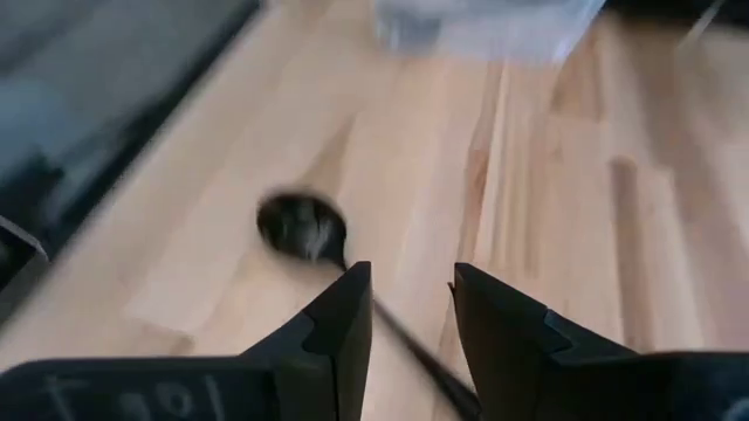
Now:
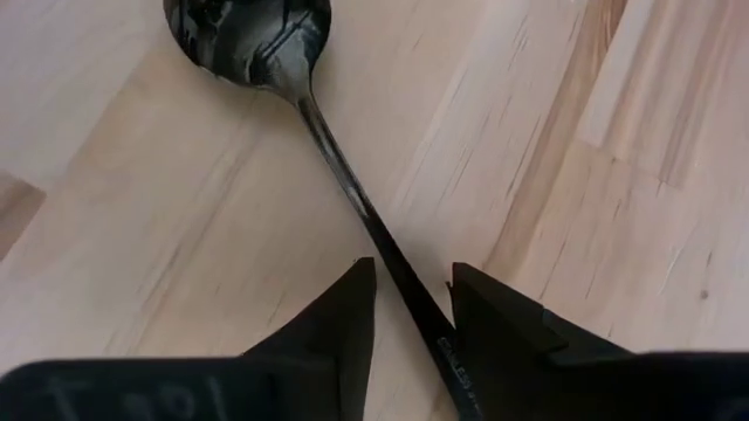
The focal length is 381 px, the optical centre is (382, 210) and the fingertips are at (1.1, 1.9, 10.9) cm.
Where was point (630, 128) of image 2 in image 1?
[502, 255]
